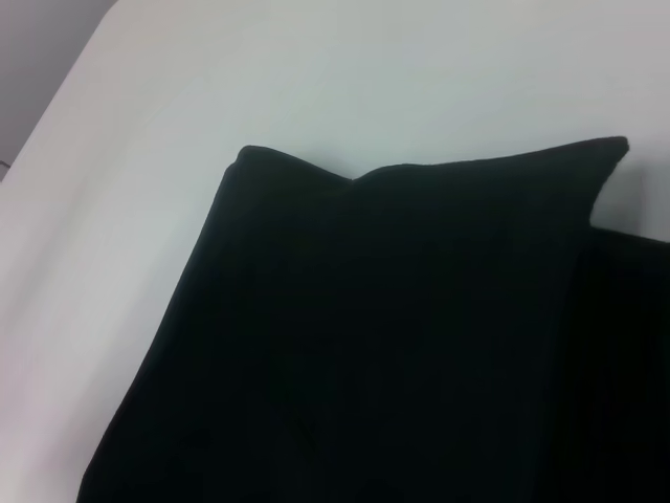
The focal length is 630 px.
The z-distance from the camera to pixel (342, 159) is 347 mm.
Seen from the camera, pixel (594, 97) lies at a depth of 271 mm.
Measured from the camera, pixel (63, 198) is 531 mm away.
